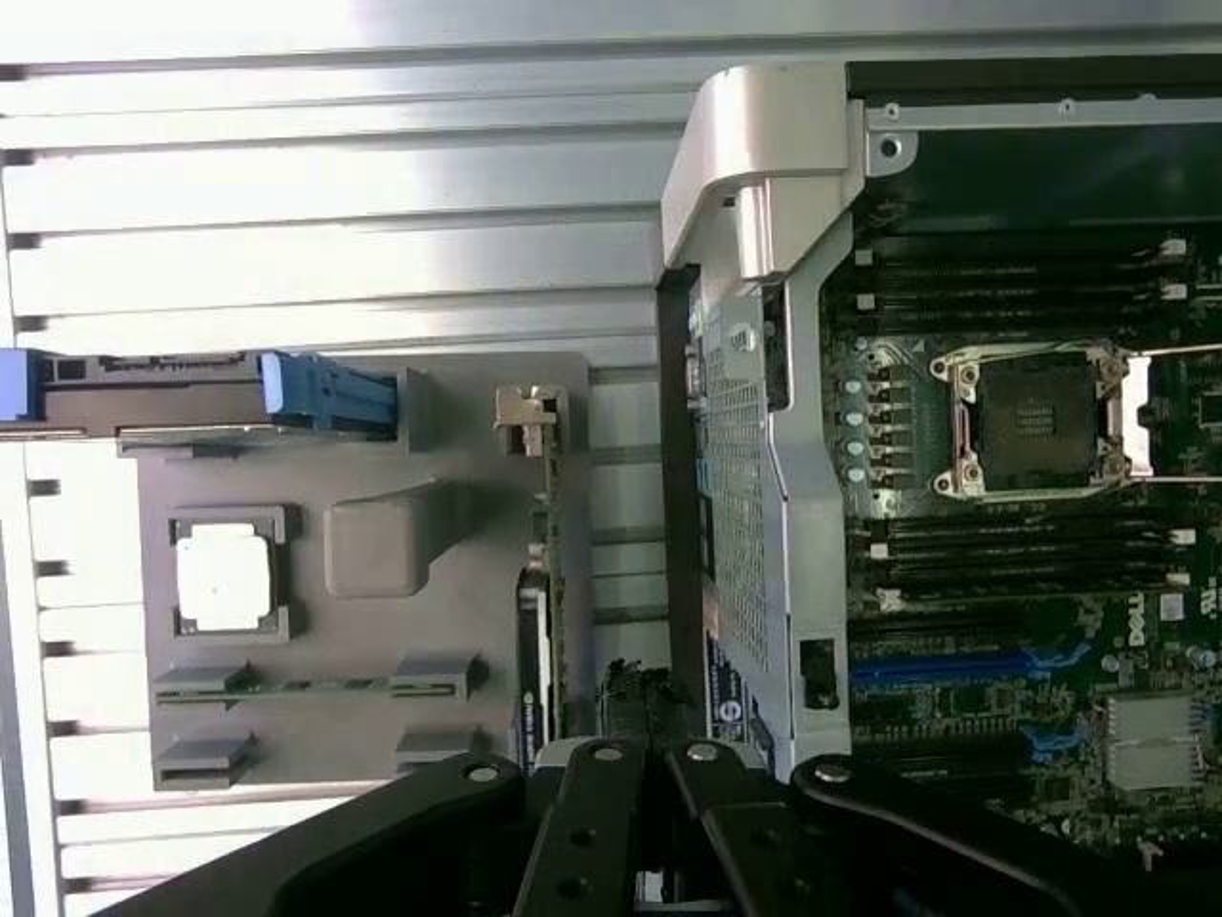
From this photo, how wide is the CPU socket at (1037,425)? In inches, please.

Around 3.2in

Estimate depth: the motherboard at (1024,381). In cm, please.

Around 35.8cm

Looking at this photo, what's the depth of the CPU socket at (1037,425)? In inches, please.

Around 14.1in

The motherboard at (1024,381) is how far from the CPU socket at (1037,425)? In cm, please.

Around 2.2cm

